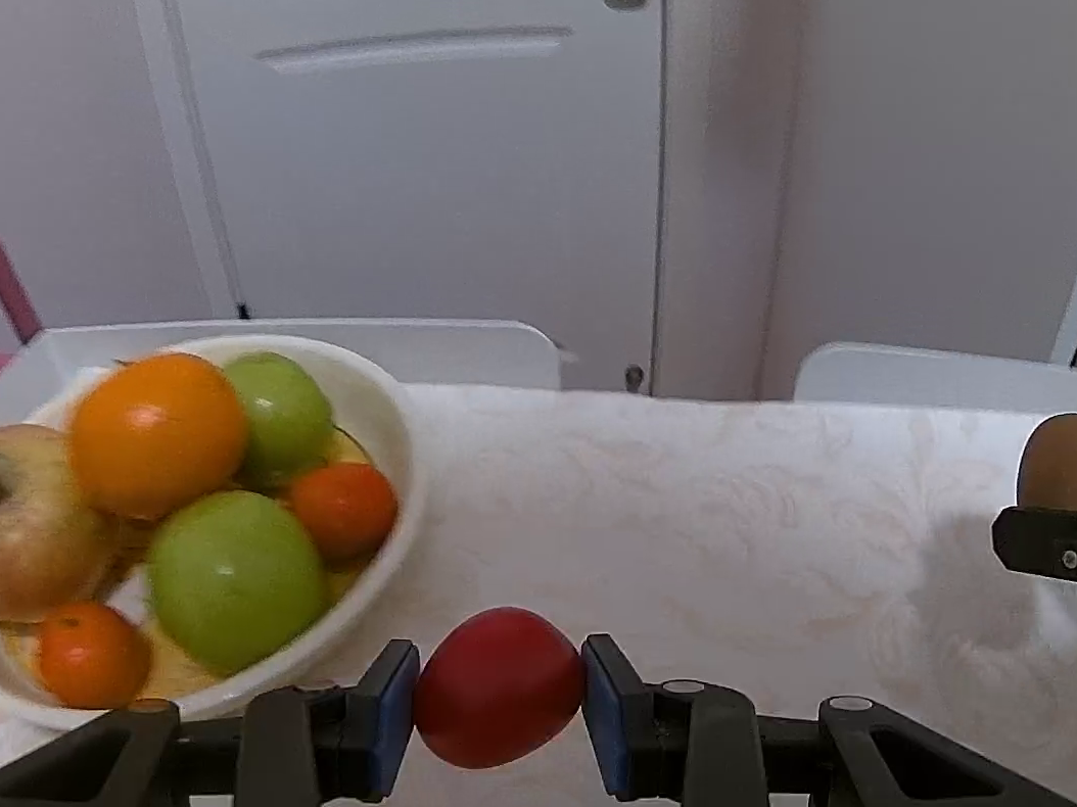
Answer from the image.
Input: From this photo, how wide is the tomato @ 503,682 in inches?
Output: about 1.3in
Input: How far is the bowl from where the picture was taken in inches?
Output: about 11.9in
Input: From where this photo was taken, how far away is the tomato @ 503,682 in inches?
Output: about 5.4in
